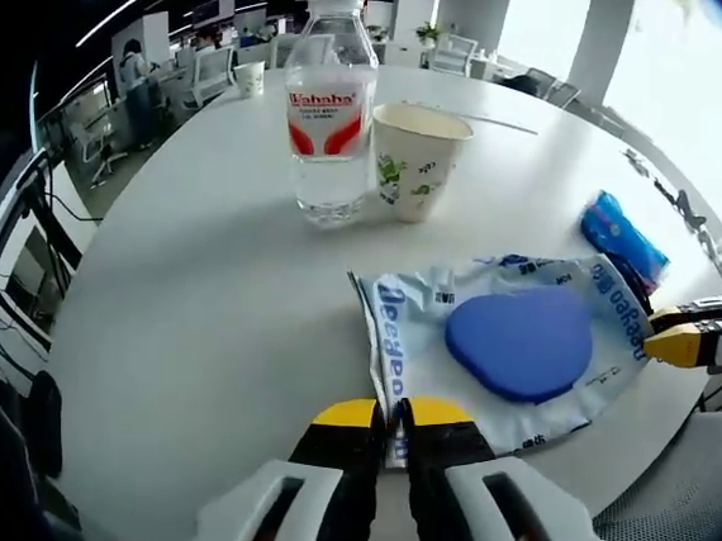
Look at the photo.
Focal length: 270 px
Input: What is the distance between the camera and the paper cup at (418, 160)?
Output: 16.4 cm
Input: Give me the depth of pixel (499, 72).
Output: 214.5 cm
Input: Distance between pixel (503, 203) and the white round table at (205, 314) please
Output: 27.9 cm
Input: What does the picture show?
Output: Gripper jaws with yellow and black tips reach over a white table in an office, where a printed plastic bag, a smooth rounded object, a bottle and a paper cup sit.
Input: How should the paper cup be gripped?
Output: Gently, by its sides.
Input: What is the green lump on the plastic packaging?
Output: The lump on the packaging is blue, not green, and looks like a smooth, rounded flat object.
